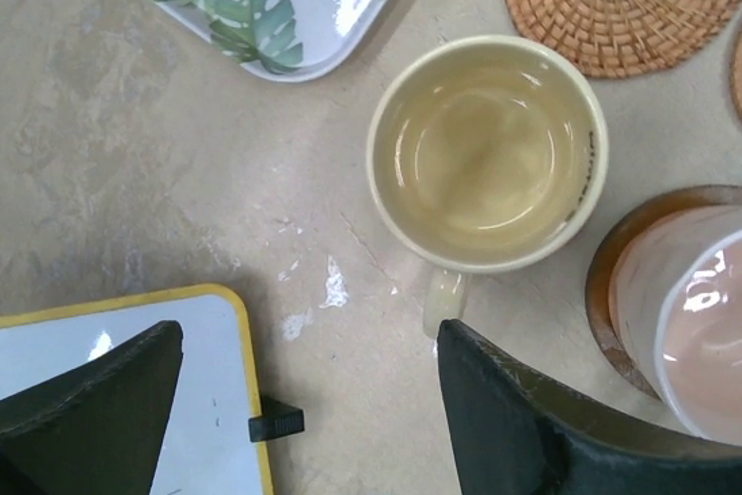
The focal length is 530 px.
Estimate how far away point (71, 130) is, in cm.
34.3
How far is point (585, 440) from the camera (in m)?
0.066
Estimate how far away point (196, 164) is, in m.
0.321
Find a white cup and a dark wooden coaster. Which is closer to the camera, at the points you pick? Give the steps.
White cup: at (461, 252), depth ~ 20.3 cm
Dark wooden coaster: at (670, 204), depth ~ 24.5 cm
Depths: 20.3 < 24.5
Closer to the camera: white cup
